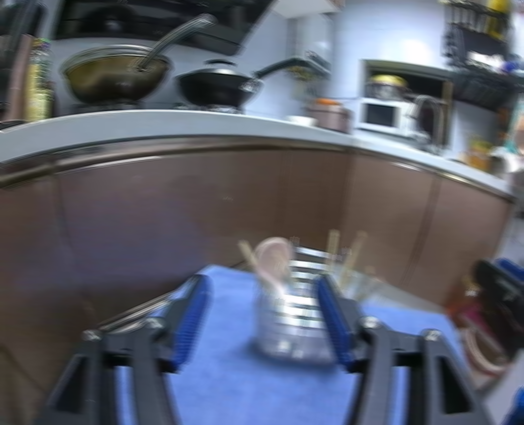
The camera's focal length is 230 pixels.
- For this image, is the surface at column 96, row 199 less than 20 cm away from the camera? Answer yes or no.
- no
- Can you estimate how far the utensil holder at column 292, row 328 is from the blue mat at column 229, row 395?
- 12.9 cm
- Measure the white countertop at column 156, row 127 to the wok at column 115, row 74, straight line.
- 25.9 cm
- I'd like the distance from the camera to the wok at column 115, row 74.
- 37.5 cm
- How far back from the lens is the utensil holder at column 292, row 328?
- 26.8 cm
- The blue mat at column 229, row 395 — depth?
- 22.5 cm
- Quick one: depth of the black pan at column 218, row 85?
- 65.1 cm
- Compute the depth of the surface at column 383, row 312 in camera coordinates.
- 39.0 cm
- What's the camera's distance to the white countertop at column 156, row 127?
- 32.2 cm
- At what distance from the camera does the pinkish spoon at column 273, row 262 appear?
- 26.9 cm
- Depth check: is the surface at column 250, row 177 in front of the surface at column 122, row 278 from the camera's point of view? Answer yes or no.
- no
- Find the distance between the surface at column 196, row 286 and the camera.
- 10.6 cm
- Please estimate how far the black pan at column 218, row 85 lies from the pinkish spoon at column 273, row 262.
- 63.2 cm
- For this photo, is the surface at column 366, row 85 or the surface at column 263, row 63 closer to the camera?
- the surface at column 263, row 63
